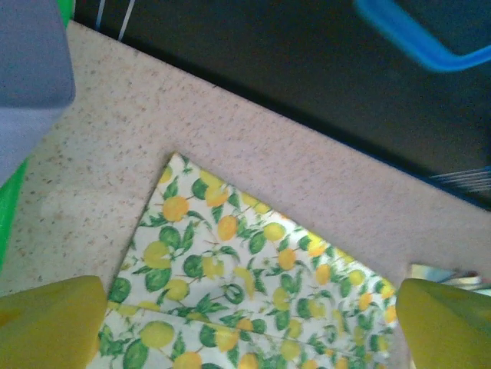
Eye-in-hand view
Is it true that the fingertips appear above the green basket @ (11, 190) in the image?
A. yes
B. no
B

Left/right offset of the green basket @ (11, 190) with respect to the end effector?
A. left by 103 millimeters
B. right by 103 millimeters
A

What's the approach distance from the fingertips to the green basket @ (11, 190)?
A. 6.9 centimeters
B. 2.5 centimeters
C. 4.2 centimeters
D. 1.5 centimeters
C

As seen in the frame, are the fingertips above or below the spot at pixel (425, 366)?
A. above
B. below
A

